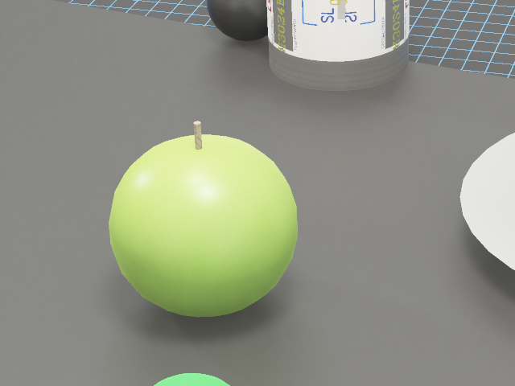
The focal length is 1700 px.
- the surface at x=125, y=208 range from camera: 60 cm.
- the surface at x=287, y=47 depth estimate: 79 cm.
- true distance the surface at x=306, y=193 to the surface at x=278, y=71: 11 cm.
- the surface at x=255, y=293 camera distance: 61 cm.
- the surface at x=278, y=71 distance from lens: 80 cm.
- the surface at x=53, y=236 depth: 68 cm.
